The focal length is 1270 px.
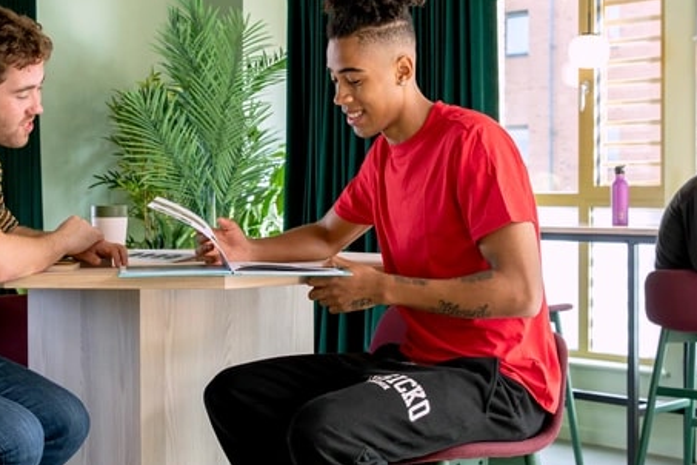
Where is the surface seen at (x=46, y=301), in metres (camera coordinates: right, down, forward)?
(-0.72, 0.16, 2.99)

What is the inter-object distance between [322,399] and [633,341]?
3.79 m

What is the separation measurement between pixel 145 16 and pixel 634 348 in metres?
3.57

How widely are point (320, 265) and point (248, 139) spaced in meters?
4.45

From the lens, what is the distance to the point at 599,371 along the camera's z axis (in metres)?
6.73

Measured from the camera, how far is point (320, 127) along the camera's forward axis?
4486mm

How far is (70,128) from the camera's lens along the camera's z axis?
7271mm

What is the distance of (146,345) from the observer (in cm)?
270

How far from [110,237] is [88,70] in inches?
184

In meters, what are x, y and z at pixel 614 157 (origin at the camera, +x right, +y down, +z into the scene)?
(1.41, -0.40, 6.89)

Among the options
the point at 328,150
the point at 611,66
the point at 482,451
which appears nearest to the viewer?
the point at 482,451

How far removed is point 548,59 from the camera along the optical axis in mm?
7287

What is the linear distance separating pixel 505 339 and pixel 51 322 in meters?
1.11

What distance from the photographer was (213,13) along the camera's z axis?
680 centimetres

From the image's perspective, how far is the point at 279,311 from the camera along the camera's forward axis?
3.00 metres

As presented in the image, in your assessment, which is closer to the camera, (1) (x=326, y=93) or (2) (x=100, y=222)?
(2) (x=100, y=222)

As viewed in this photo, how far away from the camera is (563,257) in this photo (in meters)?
7.18

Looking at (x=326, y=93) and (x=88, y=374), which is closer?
(x=88, y=374)

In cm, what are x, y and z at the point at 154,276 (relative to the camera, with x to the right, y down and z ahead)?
(-38, 9, 245)

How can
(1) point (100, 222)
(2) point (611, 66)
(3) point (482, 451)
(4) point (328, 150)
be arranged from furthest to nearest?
1. (2) point (611, 66)
2. (4) point (328, 150)
3. (1) point (100, 222)
4. (3) point (482, 451)

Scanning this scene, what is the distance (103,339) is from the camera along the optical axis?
2.80 metres

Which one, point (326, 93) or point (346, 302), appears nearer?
point (346, 302)

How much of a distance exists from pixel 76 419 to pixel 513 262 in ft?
3.07
